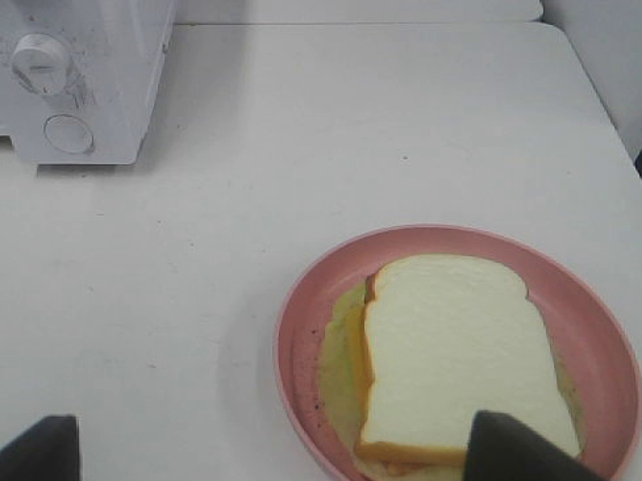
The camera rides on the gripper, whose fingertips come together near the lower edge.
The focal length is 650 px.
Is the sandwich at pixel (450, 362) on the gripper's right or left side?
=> right
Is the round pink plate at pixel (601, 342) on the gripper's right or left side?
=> right
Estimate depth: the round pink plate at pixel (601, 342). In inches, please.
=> about 16.0 inches
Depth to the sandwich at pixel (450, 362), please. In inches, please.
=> about 14.0 inches
